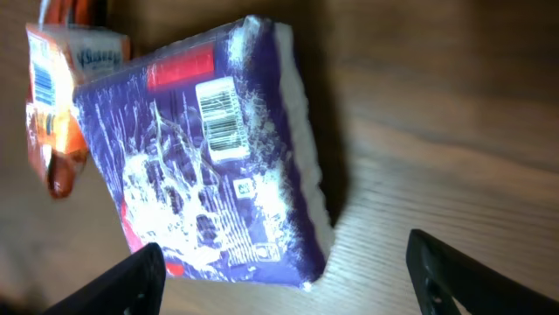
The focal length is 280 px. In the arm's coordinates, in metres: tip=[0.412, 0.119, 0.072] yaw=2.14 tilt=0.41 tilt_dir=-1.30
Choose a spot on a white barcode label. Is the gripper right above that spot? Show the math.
White barcode label: at (221, 118)
Going straight down, the gripper lands at: (311, 207)
Offset right in the image ≈ -0.037 m
Offset up in the image ≈ 0.040 m
Image right, in the arm's axes = (cos(yaw), sin(yaw)) = (cos(2.14), sin(2.14)) = (-0.539, 0.842)
Image up, in the arm's axes = (-sin(yaw), cos(yaw)) = (-0.842, -0.539)
Move = offset right × image right + offset up × image up = -0.037 × (-0.539, 0.842) + 0.040 × (-0.842, -0.539) = (-0.014, -0.053) m
Goal = tip + move = (0.412, 0.119) + (-0.014, -0.053) = (0.398, 0.066) m
Distance to move = √((-0.014)² + (-0.053)²) = 0.055 m
Lined up (within 0.02 m)? 0.055 ≥ 0.02, so no
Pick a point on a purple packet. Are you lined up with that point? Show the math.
Purple packet: at (210, 157)
Going straight down, the gripper lands at: (311, 207)
Offset right in the image ≈ -0.043 m
Offset up in the image ≈ 0.023 m
Image right, in the arm's axes = (cos(yaw), sin(yaw)) = (cos(2.14), sin(2.14)) = (-0.539, 0.842)
Image up, in the arm's axes = (-sin(yaw), cos(yaw)) = (-0.842, -0.539)
Move = offset right × image right + offset up × image up = -0.043 × (-0.539, 0.842) + 0.023 × (-0.842, -0.539) = (0.004, -0.049) m
Goal = tip + move = (0.412, 0.119) + (0.004, -0.049) = (0.416, 0.070) m
Distance to move = √(0.004² + (-0.049)²) = 0.049 m
Lined up (within 0.02 m)? 0.049 ≥ 0.02, so no
